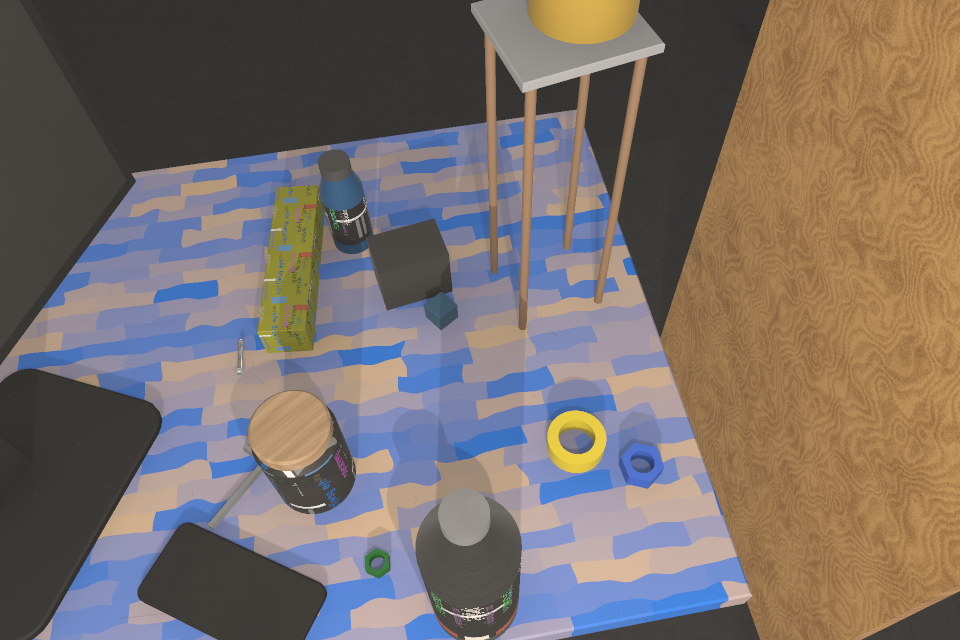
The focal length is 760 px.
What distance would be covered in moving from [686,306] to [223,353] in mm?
801

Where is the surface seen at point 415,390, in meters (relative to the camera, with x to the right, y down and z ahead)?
(-0.061, 0.066, 0.715)

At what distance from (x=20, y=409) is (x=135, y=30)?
169.3 centimetres

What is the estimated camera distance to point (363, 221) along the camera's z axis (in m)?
0.776

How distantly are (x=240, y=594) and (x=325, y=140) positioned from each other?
1379 millimetres

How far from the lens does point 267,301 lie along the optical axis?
0.728 metres

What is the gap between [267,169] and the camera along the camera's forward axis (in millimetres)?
877

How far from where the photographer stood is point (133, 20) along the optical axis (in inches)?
82.31

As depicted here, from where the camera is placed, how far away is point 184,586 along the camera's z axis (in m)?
0.614

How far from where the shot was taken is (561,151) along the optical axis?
0.880 meters

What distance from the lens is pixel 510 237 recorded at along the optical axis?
0.812 m

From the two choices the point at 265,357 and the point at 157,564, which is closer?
the point at 157,564

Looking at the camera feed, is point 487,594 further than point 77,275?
No

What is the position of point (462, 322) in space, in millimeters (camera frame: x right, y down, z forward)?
(-17, 2, 755)

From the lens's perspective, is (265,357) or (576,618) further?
(265,357)

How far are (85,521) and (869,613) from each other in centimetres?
80.8

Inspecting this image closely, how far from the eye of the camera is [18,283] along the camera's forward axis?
600 millimetres
